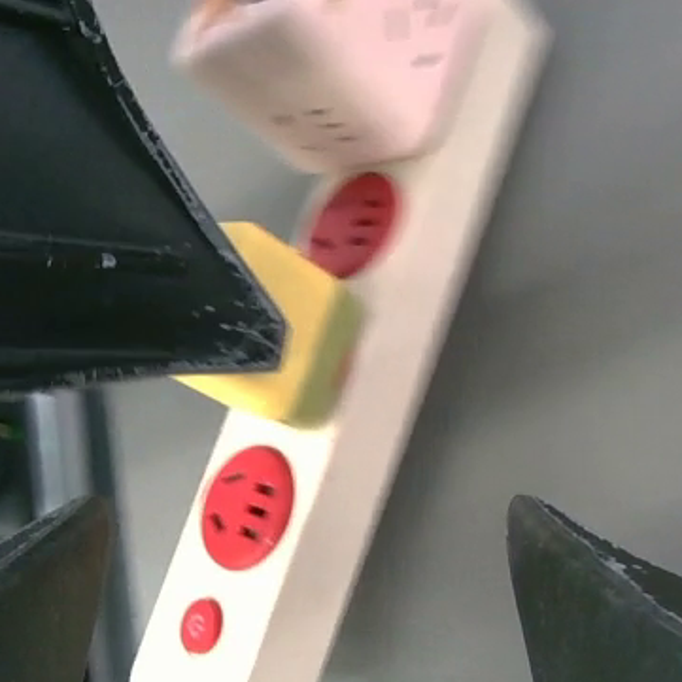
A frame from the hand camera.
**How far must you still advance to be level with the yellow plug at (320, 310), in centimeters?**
5.8 cm

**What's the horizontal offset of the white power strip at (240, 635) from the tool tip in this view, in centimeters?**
1.9 cm left

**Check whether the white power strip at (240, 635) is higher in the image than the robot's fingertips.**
no

